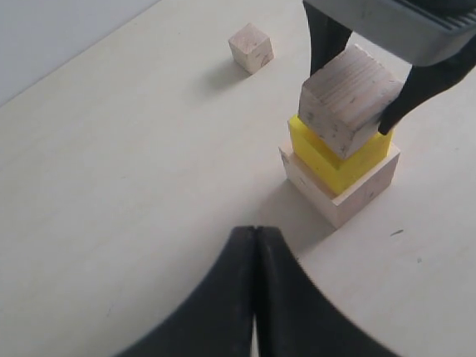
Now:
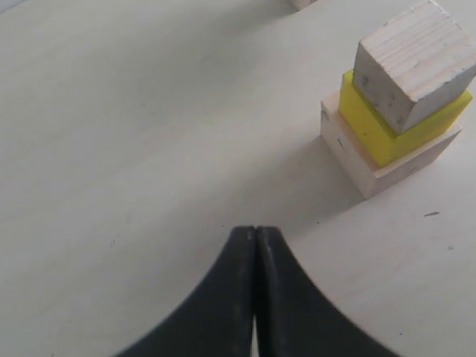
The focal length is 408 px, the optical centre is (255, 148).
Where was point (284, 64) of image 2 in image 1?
[246, 121]
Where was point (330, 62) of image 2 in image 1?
[285, 114]
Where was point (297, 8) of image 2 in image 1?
[250, 73]
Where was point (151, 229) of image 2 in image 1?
[142, 292]
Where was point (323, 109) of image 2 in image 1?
[282, 153]
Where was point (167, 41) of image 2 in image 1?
[139, 117]
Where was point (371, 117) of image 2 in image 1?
[318, 151]
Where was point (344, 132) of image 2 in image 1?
[302, 170]
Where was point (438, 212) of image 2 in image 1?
[402, 230]
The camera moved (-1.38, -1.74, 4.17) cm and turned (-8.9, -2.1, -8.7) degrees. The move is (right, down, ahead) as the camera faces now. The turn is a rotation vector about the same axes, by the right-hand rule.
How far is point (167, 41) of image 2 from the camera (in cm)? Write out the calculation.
In image 1: (139, 117)
Lens distortion: small
Corrected for the turn = (139, 117) rotated by (8.9, 2.1, 8.7) degrees = (163, 36)
Disparity in y = 36 − 41 = -5 px, too small to triangulate
Estimated depth ≈ 49.3 cm
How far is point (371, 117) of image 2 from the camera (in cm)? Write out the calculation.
In image 1: (318, 151)
Lens distortion: small
Corrected for the turn = (318, 151) rotated by (8.9, 2.1, 8.7) degrees = (338, 98)
Disparity in x = 338 − 371 = -33 px
Pixels from centre = 338 − 255 = 83 px
Depth = (focal length × move right − pixels from centre × move ahead) ÷ disparity = (408 × (-1.38) − 83 × 4.17) ÷ (-33) = (-563.04 − 346.11) ÷ (-33) = -909.15 ÷ (-33) = 27.6 cm
